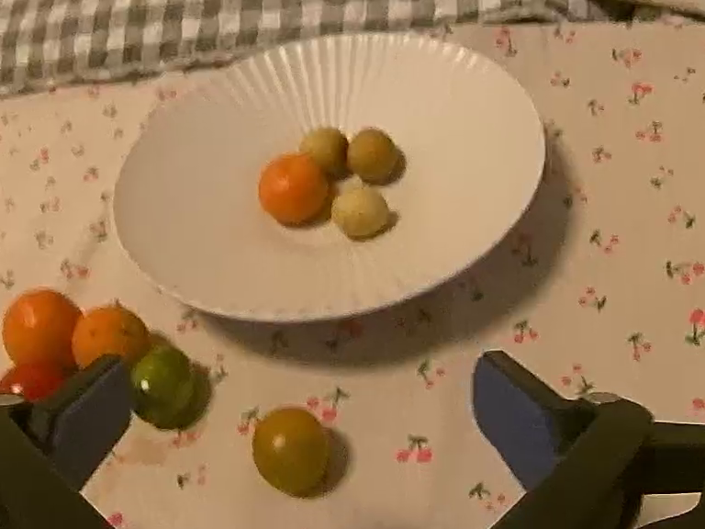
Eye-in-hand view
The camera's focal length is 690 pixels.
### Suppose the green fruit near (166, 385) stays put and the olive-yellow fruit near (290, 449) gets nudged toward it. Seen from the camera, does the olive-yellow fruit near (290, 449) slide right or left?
left

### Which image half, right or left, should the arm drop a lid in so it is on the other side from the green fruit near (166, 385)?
right

